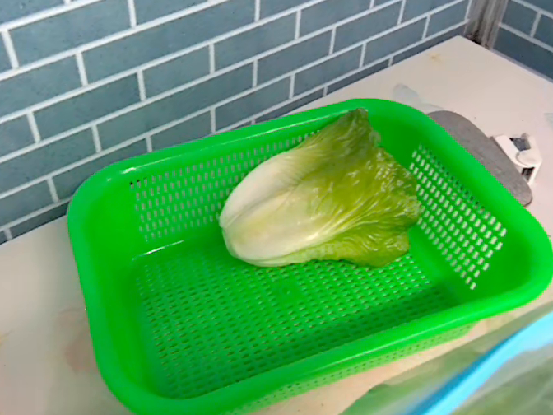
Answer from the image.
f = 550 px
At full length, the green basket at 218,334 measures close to 0.36m.
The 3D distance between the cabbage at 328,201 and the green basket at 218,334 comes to 0.15m.
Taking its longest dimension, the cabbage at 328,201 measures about 0.16m.
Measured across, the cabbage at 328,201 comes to 0.11m.
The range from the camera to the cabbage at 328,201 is 0.51m.
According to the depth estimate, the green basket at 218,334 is 0.52m from the camera.
